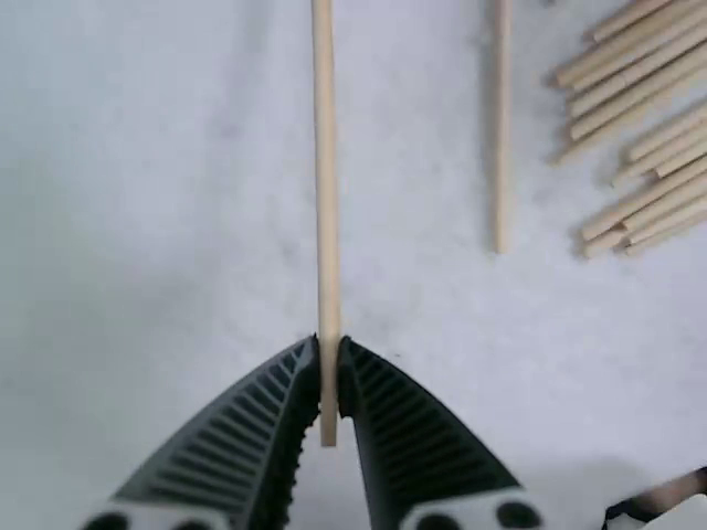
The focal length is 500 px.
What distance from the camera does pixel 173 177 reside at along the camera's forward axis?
8.22 inches

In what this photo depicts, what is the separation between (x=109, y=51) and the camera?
195mm

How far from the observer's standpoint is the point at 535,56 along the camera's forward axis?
181 millimetres

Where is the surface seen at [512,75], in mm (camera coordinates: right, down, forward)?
(58, -70, 184)

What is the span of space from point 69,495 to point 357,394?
0.243 meters

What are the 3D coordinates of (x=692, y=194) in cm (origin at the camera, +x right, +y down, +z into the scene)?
(12.8, -2.7, 19.0)

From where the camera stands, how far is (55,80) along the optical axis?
20.0 centimetres

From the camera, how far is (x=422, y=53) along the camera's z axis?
0.184 m

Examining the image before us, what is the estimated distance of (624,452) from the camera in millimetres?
231

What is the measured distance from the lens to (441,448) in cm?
9.2

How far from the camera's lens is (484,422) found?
233 millimetres

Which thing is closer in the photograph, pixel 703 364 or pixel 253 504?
pixel 253 504

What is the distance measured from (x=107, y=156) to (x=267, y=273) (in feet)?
0.268

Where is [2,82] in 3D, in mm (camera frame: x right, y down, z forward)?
(-143, -75, 202)

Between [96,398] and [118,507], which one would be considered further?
[96,398]

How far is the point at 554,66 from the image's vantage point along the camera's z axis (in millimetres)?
182

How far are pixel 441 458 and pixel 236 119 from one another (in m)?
0.156

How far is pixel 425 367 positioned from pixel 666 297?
103mm

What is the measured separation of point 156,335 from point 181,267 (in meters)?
0.037

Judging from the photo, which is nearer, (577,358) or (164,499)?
(164,499)
